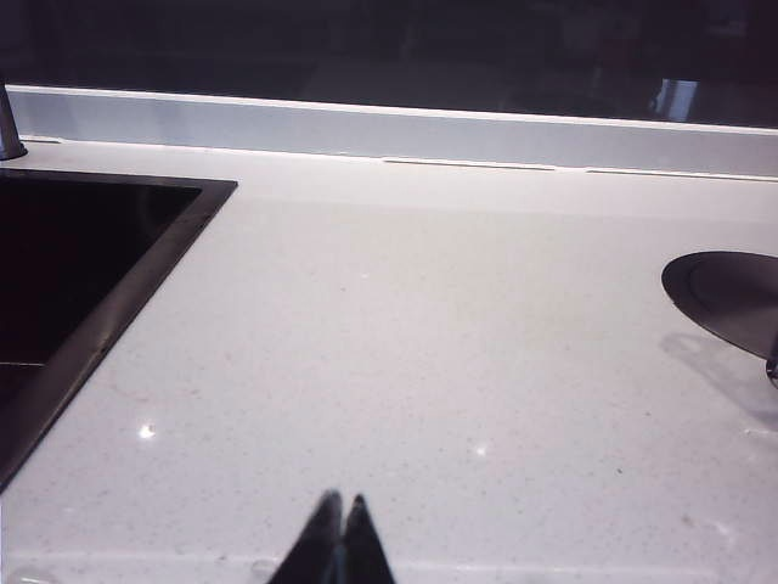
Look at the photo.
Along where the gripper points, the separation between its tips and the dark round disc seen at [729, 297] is 0.268 meters.
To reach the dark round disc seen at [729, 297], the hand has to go right.
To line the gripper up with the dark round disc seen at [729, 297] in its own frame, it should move 0.232 meters right and 0.107 meters down.
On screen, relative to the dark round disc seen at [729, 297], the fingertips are lower.
